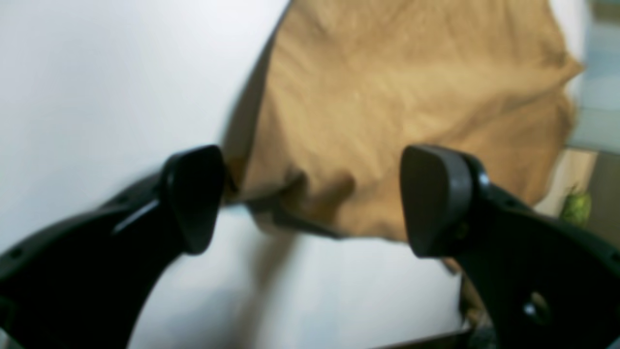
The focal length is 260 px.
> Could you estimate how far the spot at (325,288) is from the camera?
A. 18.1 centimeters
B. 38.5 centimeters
A.
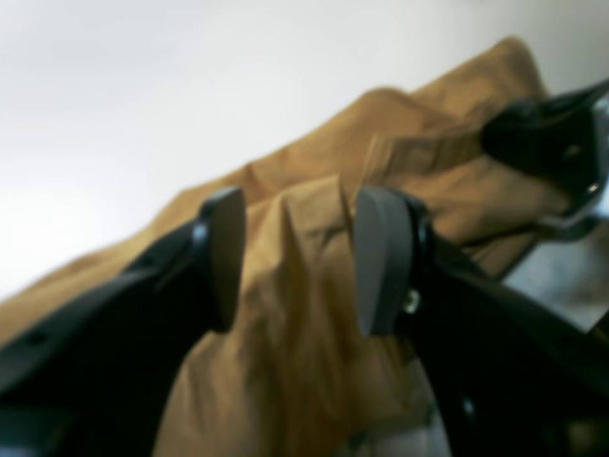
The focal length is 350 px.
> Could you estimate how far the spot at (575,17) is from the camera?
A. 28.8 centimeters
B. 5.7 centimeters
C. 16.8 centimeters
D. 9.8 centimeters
A.
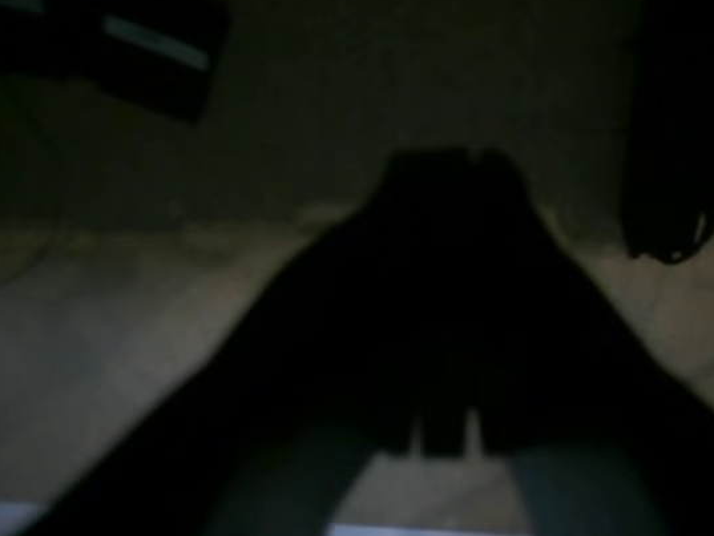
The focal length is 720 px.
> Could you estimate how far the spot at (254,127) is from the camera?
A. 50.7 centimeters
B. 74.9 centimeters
B.
